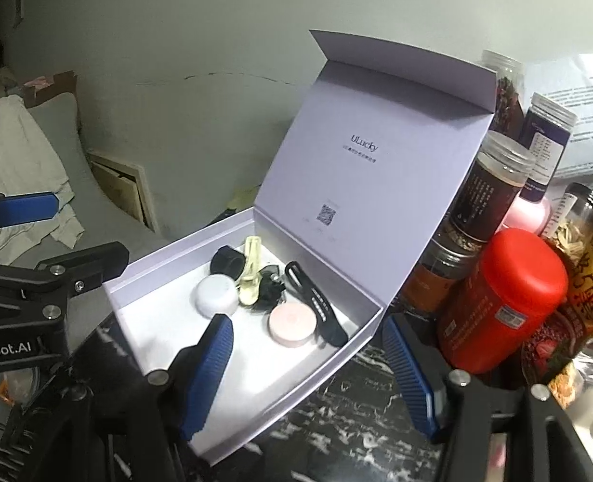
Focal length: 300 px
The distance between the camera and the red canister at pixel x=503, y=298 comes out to 21.6 cm.
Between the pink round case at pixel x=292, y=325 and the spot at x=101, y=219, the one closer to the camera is the pink round case at pixel x=292, y=325.
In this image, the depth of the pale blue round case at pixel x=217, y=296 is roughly 31.5 cm.
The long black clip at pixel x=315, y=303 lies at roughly 33.3 cm from the camera.
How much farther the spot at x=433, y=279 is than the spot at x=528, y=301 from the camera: 11.3 cm.
